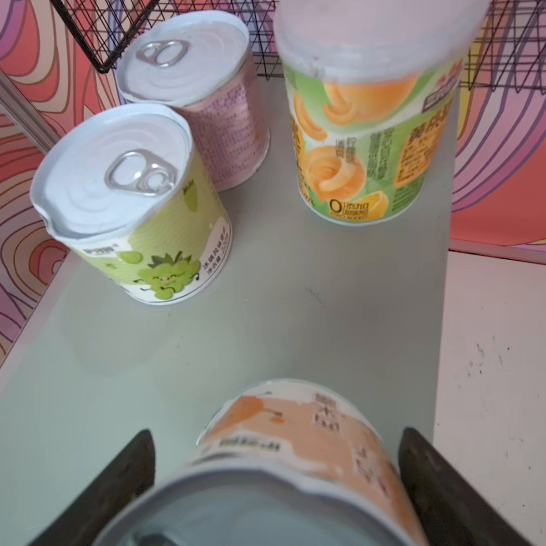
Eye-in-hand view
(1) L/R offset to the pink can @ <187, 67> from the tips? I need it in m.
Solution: Left: 0.042 metres
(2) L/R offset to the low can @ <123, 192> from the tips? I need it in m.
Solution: Left: 0.060 metres
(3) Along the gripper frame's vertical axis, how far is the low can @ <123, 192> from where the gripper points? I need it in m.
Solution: Up: 0.058 metres
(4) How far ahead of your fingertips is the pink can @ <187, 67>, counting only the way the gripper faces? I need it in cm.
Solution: 12.8 centimetres
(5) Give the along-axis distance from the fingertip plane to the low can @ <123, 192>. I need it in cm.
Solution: 6.7 centimetres
